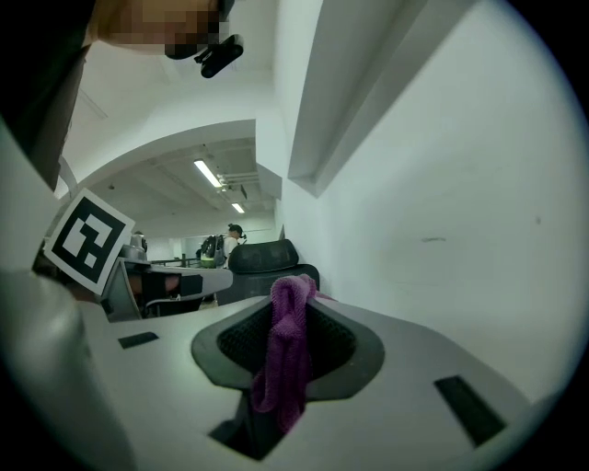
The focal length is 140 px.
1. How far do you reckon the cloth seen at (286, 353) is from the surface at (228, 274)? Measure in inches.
5.6 in
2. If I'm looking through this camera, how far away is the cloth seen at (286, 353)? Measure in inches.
3.5 in
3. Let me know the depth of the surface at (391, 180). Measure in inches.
11.4 in
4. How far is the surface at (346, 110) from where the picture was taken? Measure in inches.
15.4 in
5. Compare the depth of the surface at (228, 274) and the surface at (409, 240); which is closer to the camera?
The surface at (228, 274)
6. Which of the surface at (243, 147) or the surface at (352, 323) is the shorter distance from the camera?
The surface at (352, 323)
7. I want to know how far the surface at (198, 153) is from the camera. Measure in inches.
102.6 in
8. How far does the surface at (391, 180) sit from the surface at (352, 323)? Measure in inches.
14.1 in
